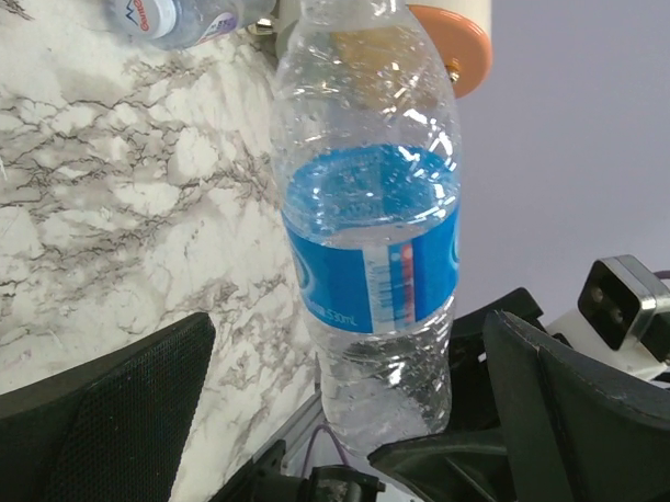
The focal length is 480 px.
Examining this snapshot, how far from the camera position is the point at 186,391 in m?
0.13

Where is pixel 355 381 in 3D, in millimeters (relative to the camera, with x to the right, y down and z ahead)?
(9, 52, 189)

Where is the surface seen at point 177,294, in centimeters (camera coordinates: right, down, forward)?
(-13.2, 3.7, 41.0)

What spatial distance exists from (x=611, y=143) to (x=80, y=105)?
2.426 ft

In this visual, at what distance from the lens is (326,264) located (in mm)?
148

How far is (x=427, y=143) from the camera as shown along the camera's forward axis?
13.5 centimetres

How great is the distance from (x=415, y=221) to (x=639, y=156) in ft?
2.47

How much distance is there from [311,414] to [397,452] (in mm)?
623

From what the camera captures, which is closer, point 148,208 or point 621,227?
point 148,208

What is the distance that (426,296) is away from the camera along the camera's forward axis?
158 mm

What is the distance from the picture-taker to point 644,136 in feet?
2.35

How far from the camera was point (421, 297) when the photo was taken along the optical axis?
0.16 metres

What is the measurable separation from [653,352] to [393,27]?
22.2 centimetres

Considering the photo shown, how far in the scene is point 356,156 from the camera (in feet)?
0.43

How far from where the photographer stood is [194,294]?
0.44 metres

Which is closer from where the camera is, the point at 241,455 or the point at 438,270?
the point at 438,270

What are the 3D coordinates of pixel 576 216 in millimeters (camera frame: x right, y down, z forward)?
(392, -56, 746)

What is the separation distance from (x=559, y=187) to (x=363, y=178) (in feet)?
2.36

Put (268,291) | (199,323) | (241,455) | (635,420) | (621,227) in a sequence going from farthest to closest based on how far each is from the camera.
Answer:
(621,227) > (268,291) > (241,455) > (199,323) > (635,420)

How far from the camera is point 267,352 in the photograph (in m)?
0.60

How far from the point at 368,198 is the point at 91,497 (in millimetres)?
93

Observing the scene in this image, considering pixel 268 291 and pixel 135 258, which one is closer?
pixel 135 258

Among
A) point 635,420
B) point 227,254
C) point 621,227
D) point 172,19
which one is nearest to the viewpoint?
point 635,420
